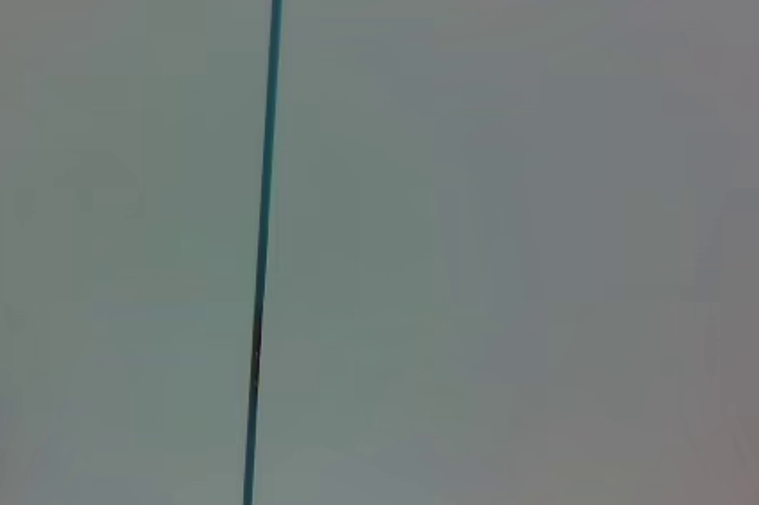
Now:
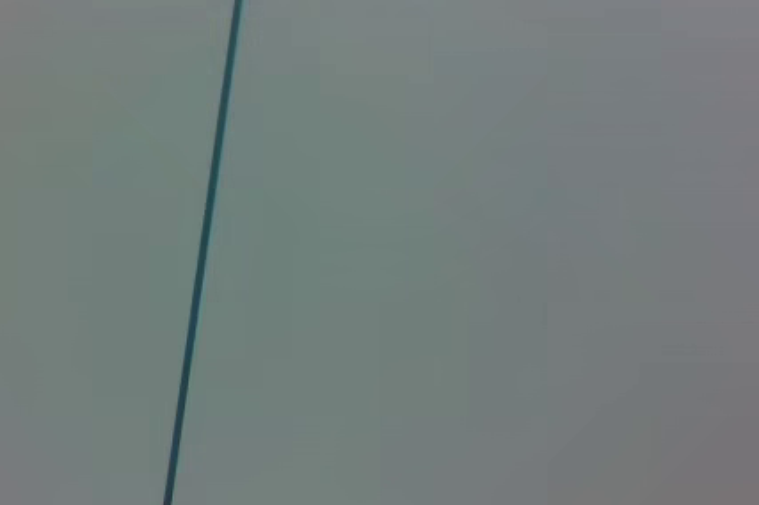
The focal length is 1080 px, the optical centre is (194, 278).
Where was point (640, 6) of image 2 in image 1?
out of view
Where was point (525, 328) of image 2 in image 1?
[682, 57]
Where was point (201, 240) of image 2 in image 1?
out of view
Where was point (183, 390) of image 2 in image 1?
[269, 168]
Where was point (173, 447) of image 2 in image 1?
[262, 233]
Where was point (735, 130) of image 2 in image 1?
out of view
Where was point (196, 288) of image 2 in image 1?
[274, 47]
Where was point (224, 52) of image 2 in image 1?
out of view
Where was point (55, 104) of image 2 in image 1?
out of view
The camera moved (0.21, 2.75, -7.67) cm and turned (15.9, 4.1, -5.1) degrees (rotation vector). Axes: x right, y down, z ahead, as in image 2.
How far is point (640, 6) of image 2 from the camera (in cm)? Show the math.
Same point in image 1: out of view, so can't triangulate
Estimated depth ~ 52.4 cm
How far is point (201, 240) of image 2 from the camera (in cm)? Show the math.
Same point in image 1: out of view, so can't triangulate
Estimated depth ~ 53.7 cm
